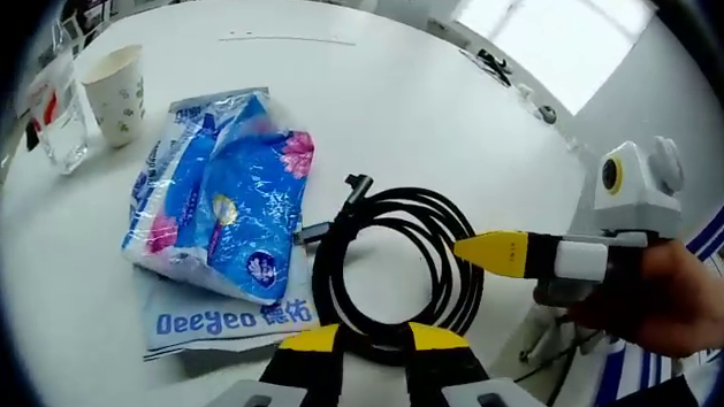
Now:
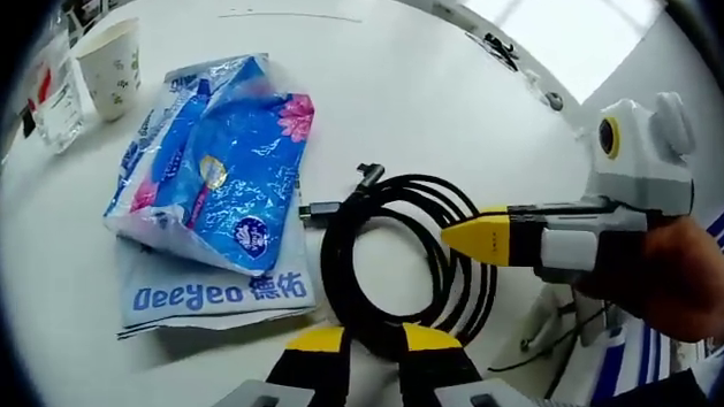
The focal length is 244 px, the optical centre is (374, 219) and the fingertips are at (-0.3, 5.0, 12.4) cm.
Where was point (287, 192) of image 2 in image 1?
[292, 228]
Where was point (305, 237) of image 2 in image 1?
[307, 264]
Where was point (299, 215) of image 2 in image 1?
[298, 242]
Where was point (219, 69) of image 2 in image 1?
[223, 104]
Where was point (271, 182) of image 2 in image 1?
[277, 218]
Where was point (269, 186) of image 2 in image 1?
[276, 223]
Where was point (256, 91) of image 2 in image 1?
[258, 128]
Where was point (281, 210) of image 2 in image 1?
[287, 245]
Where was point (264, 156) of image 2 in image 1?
[269, 193]
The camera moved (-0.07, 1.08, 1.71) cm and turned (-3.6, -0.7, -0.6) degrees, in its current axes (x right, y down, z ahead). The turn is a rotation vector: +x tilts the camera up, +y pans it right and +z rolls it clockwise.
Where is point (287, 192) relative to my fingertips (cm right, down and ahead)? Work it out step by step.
In image 1: (292, 228)
Lens distortion: small
With the camera's turn undone = (292, 228) rotated by (3.6, 0.7, 0.6) degrees = (295, 212)
Disparity in y = 212 - 192 = 20 px
Pixels from centre = 212 - 219 = -7 px
Depth = (focal length * move down - pixels from centre * move ahead) / disparity = (244 * 1.08 - (-7) * 1.71) / 20 = (263.52 - (-11.97)) / 20 = 275.49 / 20 = 13.8 cm
Right of the camera ≈ -5.2 cm
Down from the camera ≈ -1.6 cm
Offset = (right, down, depth) - fingertips = (-5.2, -1.6, 13.8) - (-0.3, 5.0, 12.4) = (-4.9, -6.6, 1.4) cm
Between the fingers? no
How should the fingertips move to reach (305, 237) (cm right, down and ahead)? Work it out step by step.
In image 1: (307, 264)
Lens distortion: too large to triangulate
Estimated depth ≈ 14.0 cm
Right of the camera ≈ -4.1 cm
Down from the camera ≈ 1.1 cm
Offset = (right, down, depth) - fingertips = (-4.1, 1.1, 14.0) - (-0.3, 5.0, 12.4) = (-3.8, -3.9, 1.6) cm
Between the fingers? no
